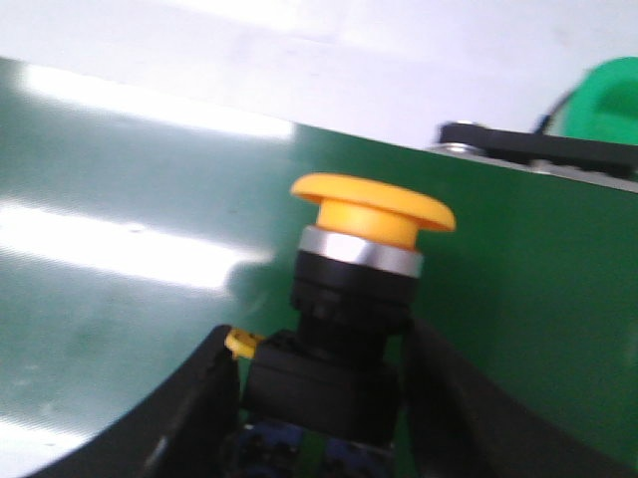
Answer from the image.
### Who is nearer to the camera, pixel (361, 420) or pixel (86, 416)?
pixel (361, 420)

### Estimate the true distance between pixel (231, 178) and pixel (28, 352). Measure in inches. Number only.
4.2

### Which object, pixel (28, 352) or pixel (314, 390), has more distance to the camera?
pixel (28, 352)

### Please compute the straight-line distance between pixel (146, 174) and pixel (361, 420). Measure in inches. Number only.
6.1

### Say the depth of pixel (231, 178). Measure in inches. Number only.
8.4

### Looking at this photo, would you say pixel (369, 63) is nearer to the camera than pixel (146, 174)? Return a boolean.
False

